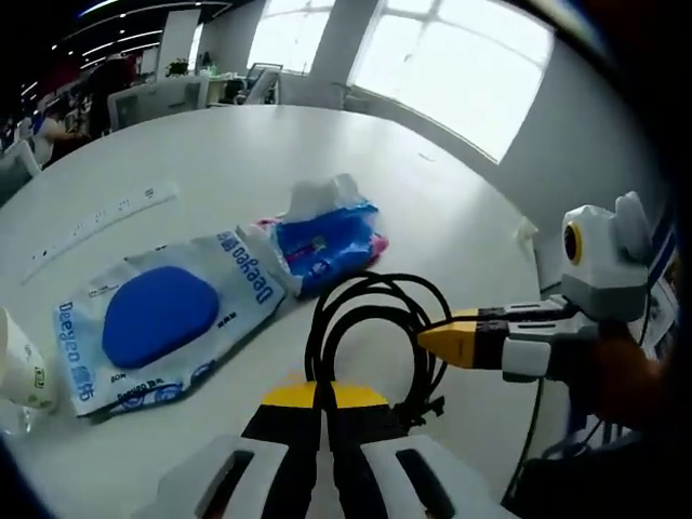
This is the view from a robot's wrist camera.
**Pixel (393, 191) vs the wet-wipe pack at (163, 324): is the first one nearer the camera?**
No

